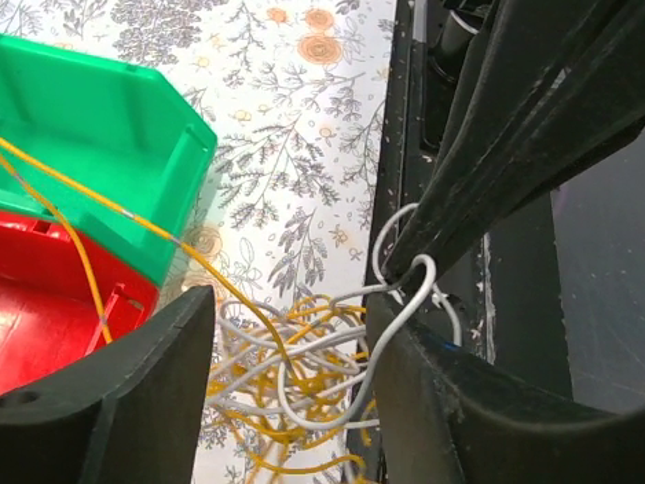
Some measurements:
- Camera-to-point column 336, row 22 range?
- 50.0 cm
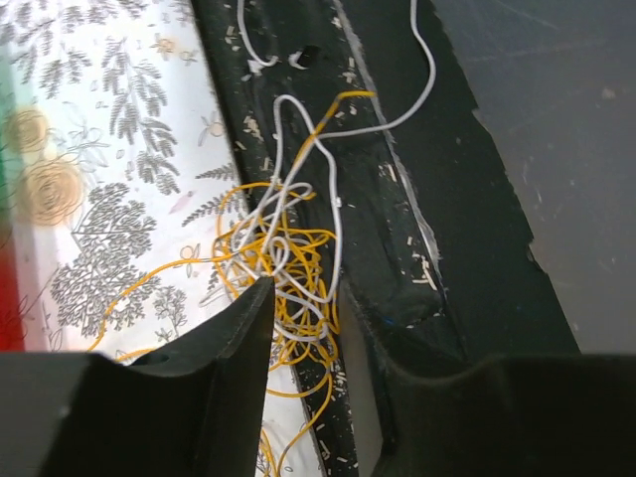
- Camera-to-point column 207, row 430 range?
- 5.6 cm
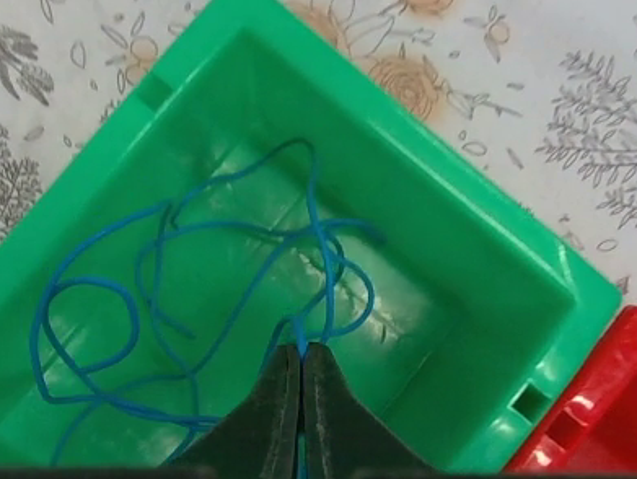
- Camera-to-point column 52, row 4 range?
- 22.7 cm
